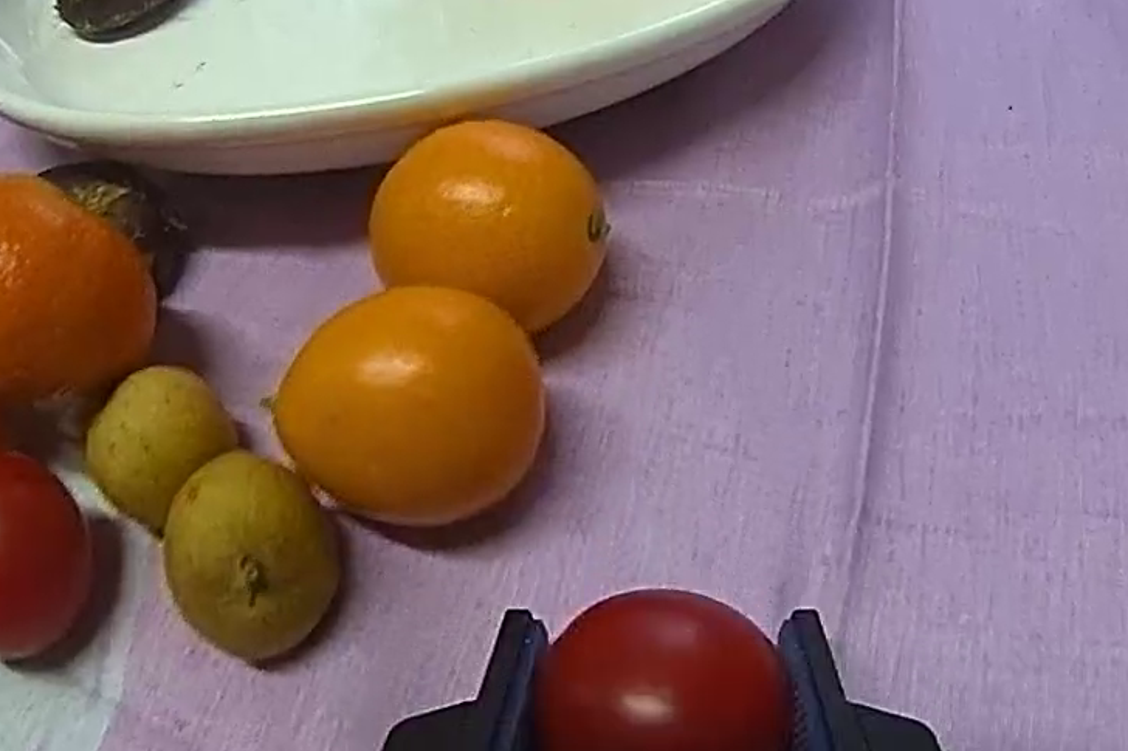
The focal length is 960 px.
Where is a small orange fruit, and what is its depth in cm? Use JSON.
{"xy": [412, 409], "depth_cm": 12.3}
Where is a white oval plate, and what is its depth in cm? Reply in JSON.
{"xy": [335, 31], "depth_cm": 21.8}
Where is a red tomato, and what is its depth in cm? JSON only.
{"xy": [662, 696], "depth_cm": 9.9}
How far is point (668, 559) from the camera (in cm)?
13.8
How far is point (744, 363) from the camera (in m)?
0.159
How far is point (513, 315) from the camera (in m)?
0.147
